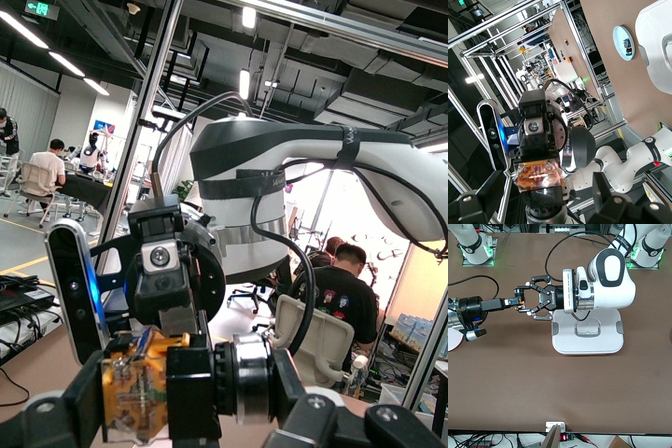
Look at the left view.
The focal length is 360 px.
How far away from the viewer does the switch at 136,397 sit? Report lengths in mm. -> 128 mm
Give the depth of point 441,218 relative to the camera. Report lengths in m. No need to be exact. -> 0.42 m
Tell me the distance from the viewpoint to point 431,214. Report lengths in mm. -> 422 mm
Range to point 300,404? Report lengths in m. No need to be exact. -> 0.11 m
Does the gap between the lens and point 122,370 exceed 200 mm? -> no
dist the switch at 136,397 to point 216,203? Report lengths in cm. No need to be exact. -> 29 cm
